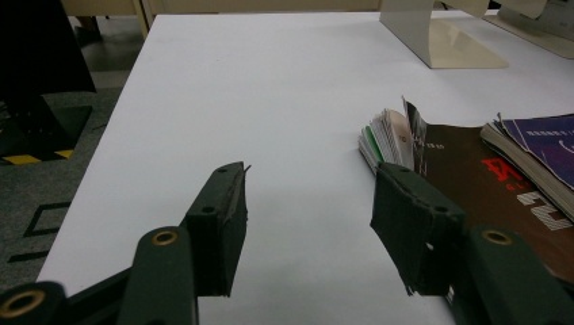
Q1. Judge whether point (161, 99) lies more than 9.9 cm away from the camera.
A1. yes

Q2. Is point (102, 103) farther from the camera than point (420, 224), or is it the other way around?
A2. point (102, 103)

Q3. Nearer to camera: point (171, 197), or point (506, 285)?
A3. point (506, 285)

